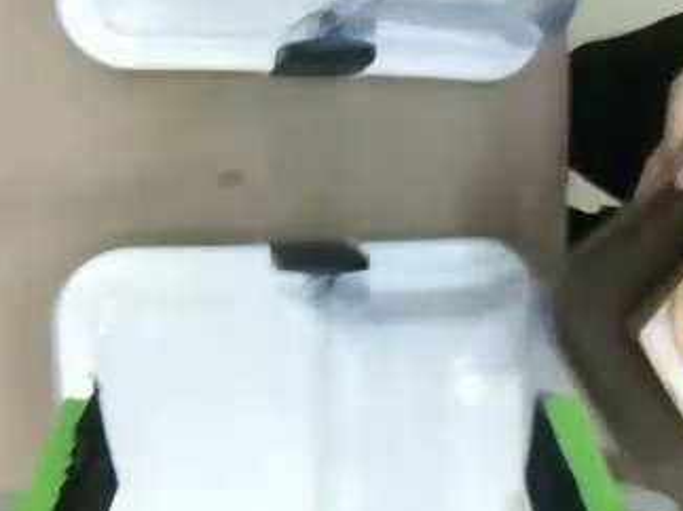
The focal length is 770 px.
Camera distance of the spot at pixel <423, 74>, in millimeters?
The spot at pixel <423, 74> sits about 491 mm away.

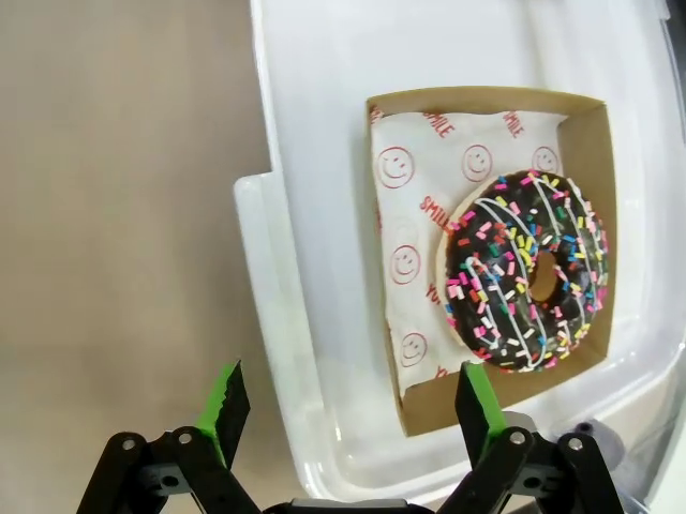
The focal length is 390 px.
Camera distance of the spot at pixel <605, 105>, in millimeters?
The spot at pixel <605, 105> sits about 151 mm away.

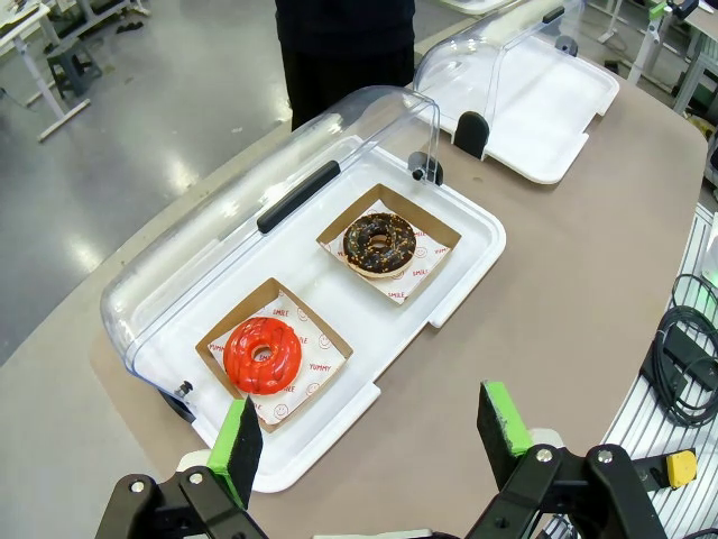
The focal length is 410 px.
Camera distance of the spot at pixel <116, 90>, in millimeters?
The spot at pixel <116, 90> sits about 2202 mm away.

